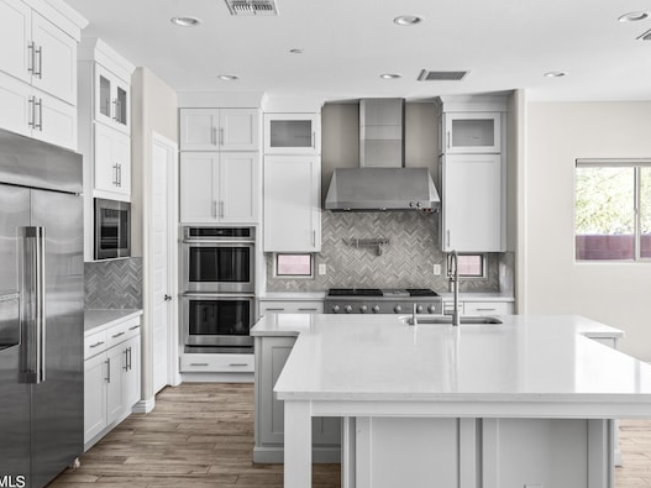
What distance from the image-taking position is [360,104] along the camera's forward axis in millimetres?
5943

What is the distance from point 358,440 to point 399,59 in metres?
3.07

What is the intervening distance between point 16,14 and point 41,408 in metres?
1.93

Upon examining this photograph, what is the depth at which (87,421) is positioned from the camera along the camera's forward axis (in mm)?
3692

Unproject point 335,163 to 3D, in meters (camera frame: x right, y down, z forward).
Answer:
(0.10, -0.82, 6.16)

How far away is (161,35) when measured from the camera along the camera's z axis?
4.01m

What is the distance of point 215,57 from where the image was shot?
4.54m

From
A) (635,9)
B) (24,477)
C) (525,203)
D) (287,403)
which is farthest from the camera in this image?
(525,203)

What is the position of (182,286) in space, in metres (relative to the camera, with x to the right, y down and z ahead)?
(-1.36, 0.40, 5.75)

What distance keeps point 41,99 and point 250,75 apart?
2.16m

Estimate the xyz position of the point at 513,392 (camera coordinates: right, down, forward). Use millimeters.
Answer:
(658, 520, 2115)

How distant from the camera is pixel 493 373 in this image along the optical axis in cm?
237

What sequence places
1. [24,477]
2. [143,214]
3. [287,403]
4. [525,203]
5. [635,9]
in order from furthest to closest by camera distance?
[525,203] → [143,214] → [635,9] → [24,477] → [287,403]

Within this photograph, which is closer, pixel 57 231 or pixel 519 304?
pixel 57 231

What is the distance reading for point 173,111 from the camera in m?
5.63

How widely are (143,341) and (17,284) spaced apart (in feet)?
6.74

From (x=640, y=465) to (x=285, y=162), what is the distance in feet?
12.6

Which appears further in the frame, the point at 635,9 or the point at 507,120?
the point at 507,120

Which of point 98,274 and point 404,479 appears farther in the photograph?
point 98,274

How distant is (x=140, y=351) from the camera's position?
15.4ft

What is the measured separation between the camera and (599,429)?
2.46 m

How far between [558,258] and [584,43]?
251 centimetres

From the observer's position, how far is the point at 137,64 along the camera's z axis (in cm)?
472
